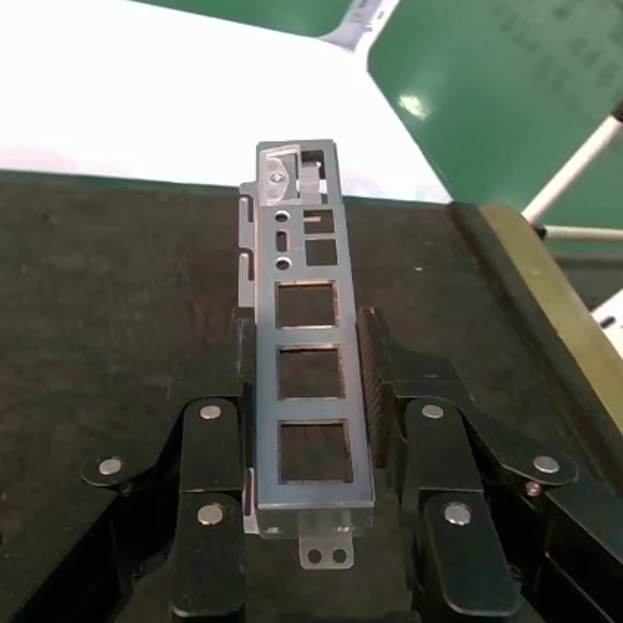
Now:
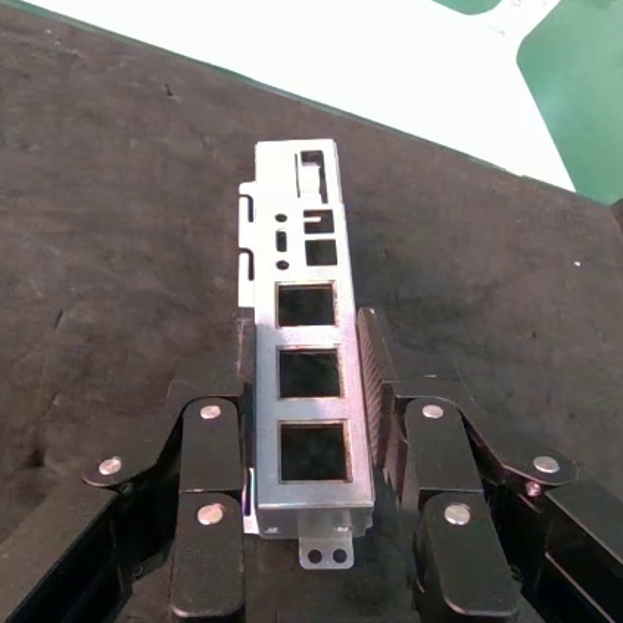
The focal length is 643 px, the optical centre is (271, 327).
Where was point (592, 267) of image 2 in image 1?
[433, 268]
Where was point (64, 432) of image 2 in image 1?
[13, 518]
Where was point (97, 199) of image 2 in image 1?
[3, 325]
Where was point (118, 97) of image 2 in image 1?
[3, 232]
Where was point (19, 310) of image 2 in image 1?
out of view
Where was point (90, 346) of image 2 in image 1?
[21, 447]
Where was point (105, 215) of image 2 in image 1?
[12, 337]
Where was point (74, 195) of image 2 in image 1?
out of view
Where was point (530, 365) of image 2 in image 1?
hidden
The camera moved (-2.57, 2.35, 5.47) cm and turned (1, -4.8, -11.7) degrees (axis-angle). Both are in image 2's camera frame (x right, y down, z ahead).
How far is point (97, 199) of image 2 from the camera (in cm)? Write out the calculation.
Same point in image 1: (3, 325)
Lens distortion: small
With the camera's turn undone = (3, 325) rotated by (-1, 4.8, 11.7) degrees = (69, 289)
Shift in y = 289 − 199 = 90 px
Pixels from centre = 289 − 327 = -38 px
Depth = (focal length × move down − pixels from centre × move ahead) ÷ shift = (643 × 2.35 − (-38) × 5.47) ÷ 90 = (1511.05 − (-207.86)) ÷ 90 = 1718.91 ÷ 90 = 19.1 cm
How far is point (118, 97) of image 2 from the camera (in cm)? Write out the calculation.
Same point in image 1: (3, 232)
Lens distortion: small
With the camera's turn undone = (3, 232) rotated by (-1, 4.8, 11.7) degrees = (87, 201)
Shift in y = 201 − 97 = 104 px
Pixels from centre = 201 − 327 = -126 px
Depth = (focal length × move down − pixels from centre × move ahead) ÷ shift = (643 × 2.35 − (-126) × 5.47) ÷ 104 = (1511.05 − (-689.22)) ÷ 104 = 2200.27 ÷ 104 = 21.2 cm
